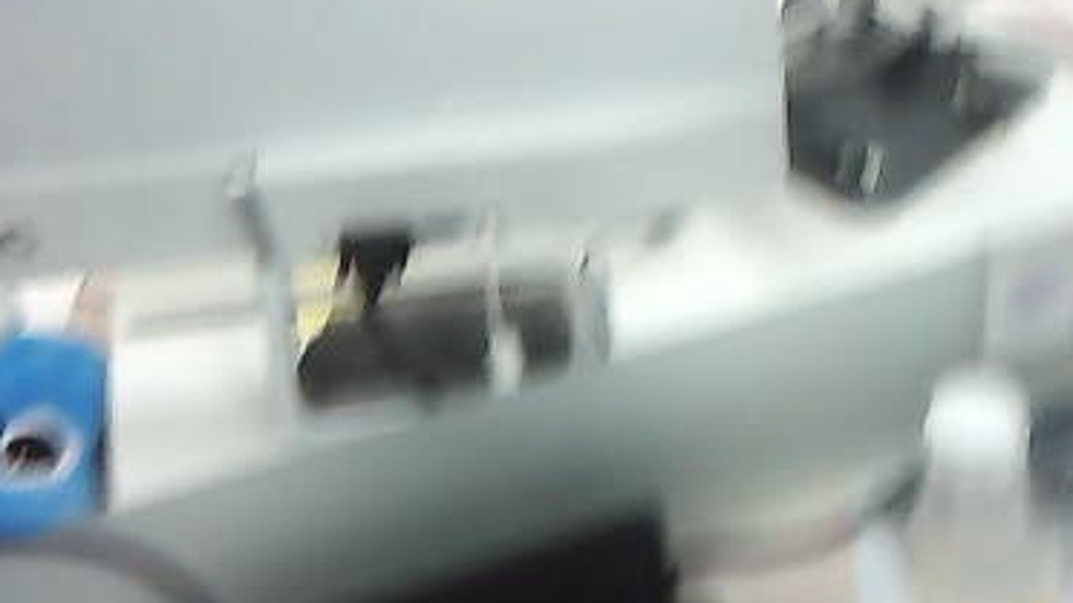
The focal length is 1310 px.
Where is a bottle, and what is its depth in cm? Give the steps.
Pixel: (987, 569)
Opposite edges: (913, 557), (1053, 542)
Apparent span = √((1053 - 913)² + (557 - 542)²) = 141 px
True span ≈ 6.1 cm
Depth = focal length × true span / apparent span = 1310 × 6.1 / 141 = 56.7 cm
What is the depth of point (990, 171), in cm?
94.3
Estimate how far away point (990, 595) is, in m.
0.563
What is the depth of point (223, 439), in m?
0.784
